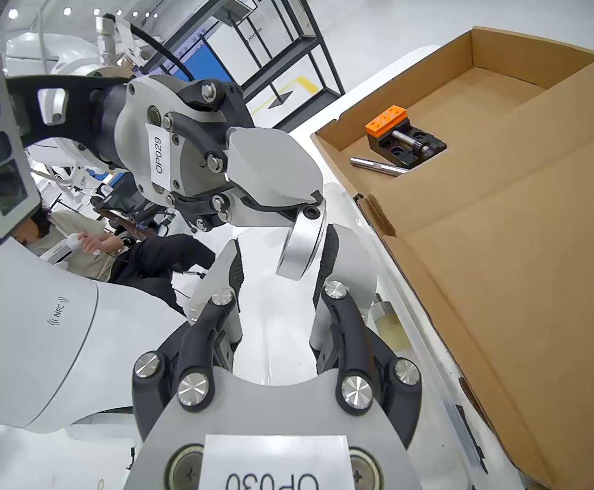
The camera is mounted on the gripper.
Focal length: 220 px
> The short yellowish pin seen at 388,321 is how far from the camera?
The camera is 22.2 centimetres from the short yellowish pin seen at 388,321.
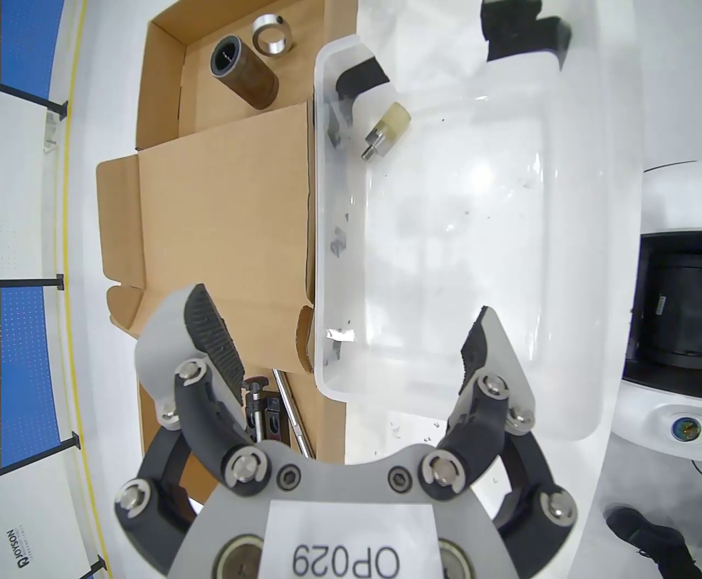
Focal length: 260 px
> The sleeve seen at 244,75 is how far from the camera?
The camera is 29.6 centimetres from the sleeve seen at 244,75.
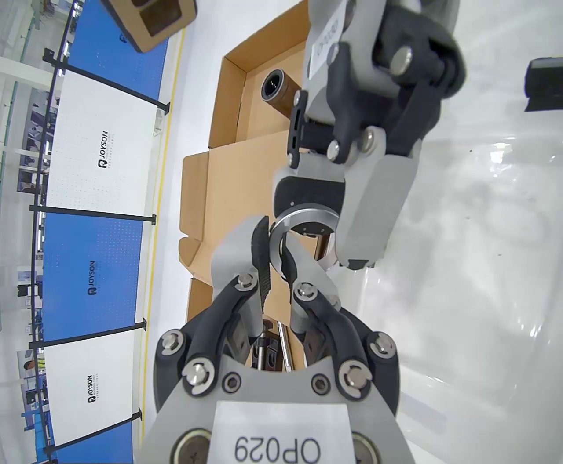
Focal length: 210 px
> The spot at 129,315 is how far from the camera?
The camera is 268.7 centimetres from the spot at 129,315.
